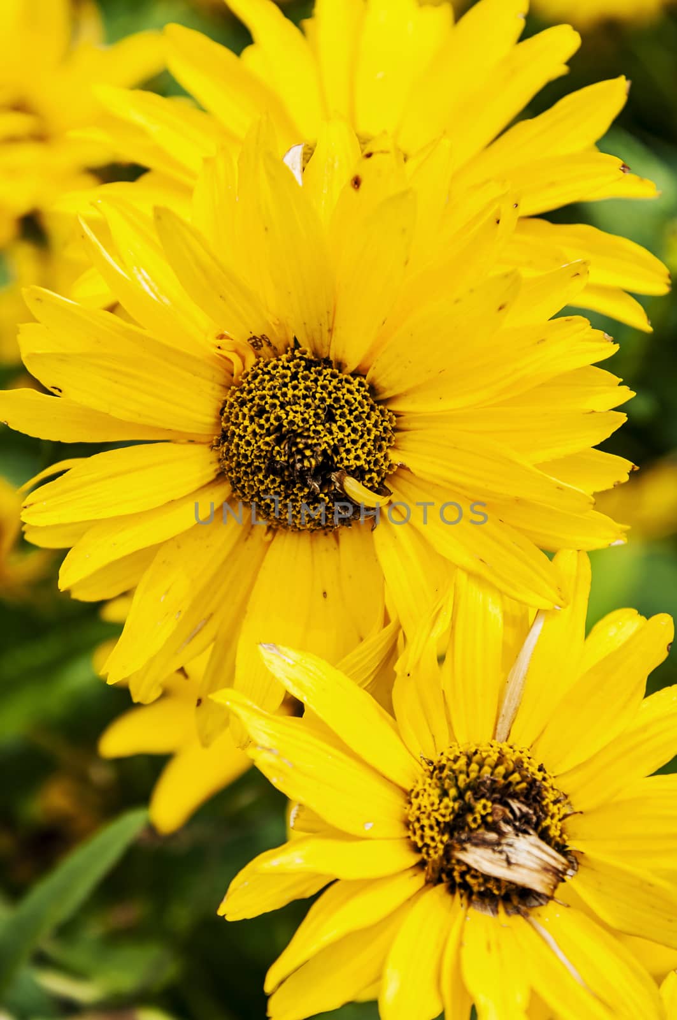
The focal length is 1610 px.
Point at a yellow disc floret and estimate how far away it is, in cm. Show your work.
Pixel: (303, 441)
Edges: (258, 361), (349, 523)
Span in the image = √((349 - 258)² + (523 - 361)²) = 186 px
Actual span ≈ 1.9 cm
Depth = focal length × actual span / span in the image = 1610 × 1.9 / 186 = 16.4 cm
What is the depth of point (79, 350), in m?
0.159
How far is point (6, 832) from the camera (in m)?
0.245
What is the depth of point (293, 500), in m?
0.166
